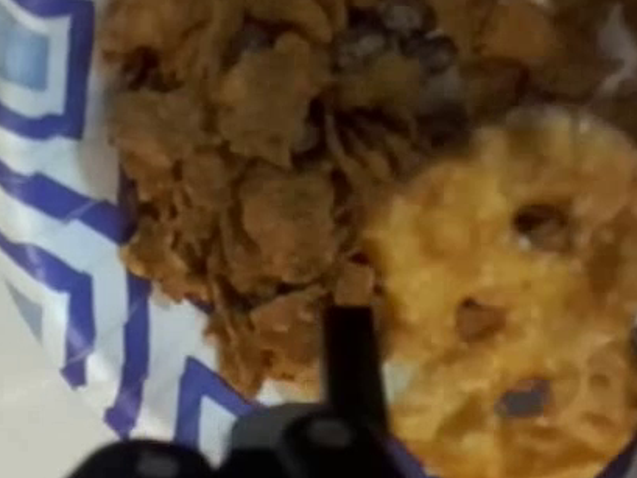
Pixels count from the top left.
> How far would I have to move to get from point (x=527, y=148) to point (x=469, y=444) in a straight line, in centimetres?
4.4 cm
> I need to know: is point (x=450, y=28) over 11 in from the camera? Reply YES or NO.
NO
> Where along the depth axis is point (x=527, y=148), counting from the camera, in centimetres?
15.6 cm
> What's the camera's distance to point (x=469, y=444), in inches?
6.6 in
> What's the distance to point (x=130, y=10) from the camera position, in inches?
7.0 in
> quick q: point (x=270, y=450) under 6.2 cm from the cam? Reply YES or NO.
NO
